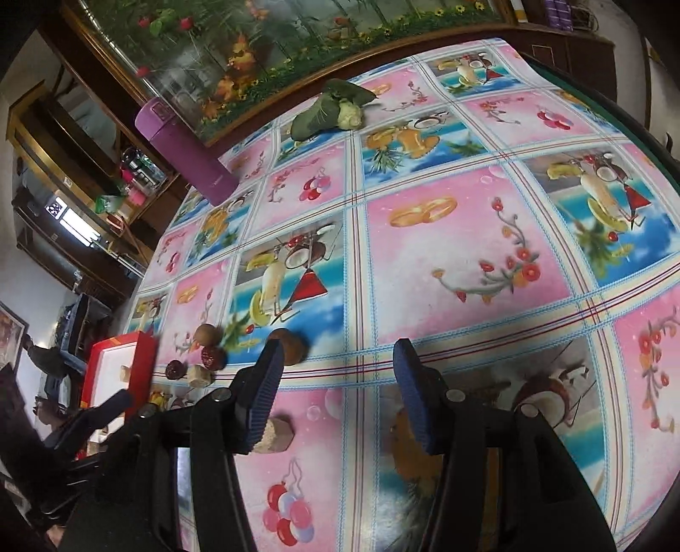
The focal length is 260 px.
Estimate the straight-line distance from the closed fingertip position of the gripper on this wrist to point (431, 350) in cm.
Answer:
5.1

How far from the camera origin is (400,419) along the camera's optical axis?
0.397 ft

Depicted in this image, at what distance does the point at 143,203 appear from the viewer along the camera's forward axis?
4.564ft

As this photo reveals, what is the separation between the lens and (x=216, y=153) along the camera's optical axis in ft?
3.94

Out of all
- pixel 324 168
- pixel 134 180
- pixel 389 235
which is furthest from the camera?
pixel 134 180

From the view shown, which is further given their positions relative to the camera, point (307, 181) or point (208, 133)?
point (208, 133)

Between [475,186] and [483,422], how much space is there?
0.574 feet

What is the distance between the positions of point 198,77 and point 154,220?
958mm

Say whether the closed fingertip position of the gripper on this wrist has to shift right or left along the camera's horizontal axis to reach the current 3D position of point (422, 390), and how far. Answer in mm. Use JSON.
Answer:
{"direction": "right", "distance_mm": 28}

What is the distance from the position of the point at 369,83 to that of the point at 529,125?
11.07 inches

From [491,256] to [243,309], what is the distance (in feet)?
0.67

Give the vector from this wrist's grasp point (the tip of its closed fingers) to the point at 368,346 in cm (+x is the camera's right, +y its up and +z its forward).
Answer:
(1.8, -0.3, 2.4)

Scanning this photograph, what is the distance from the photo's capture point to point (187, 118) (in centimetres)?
107.8

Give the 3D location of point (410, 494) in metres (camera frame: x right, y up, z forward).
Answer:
(0.037, -0.108, 0.094)

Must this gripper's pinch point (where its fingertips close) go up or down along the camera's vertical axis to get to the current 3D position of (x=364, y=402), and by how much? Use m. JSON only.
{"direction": "down", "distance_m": 0.032}

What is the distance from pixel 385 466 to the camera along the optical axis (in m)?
0.11

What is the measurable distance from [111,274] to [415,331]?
4.11 metres

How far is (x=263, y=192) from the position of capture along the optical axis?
0.34m

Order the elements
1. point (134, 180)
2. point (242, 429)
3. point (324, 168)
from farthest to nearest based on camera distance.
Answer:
1. point (134, 180)
2. point (324, 168)
3. point (242, 429)

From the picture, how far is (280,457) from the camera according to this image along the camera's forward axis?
0.14 metres

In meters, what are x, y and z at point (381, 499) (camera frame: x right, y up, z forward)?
(0.023, -0.114, 0.099)

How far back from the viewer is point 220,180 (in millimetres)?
384

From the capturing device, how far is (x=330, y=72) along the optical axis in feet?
2.79

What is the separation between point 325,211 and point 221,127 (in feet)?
4.25

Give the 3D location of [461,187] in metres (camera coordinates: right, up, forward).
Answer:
(0.098, 0.073, 0.181)

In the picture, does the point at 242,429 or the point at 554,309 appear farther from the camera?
the point at 554,309
